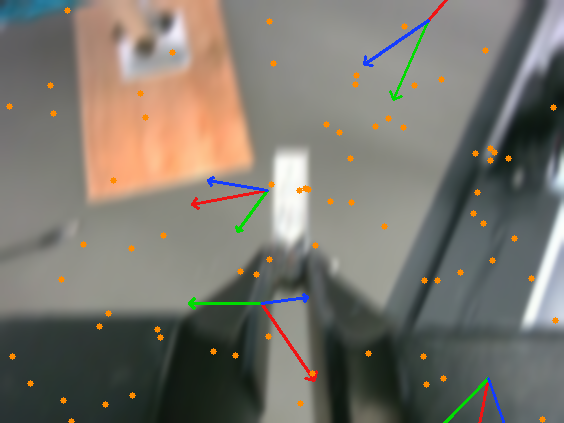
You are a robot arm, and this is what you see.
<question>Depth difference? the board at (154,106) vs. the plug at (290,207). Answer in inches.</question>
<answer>13.9 inches.</answer>
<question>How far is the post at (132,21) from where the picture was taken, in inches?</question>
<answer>16.1 inches.</answer>
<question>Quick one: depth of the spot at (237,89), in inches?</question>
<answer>19.9 inches.</answer>
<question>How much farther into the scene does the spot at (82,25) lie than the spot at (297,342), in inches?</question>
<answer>4.4 inches.</answer>
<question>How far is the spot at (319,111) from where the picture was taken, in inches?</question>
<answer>19.7 inches.</answer>
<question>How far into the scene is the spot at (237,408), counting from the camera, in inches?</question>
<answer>2.6 inches.</answer>
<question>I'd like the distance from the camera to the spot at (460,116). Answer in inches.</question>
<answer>19.7 inches.</answer>
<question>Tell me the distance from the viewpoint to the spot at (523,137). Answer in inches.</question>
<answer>18.4 inches.</answer>
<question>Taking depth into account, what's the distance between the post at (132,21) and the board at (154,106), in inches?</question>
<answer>4.3 inches.</answer>
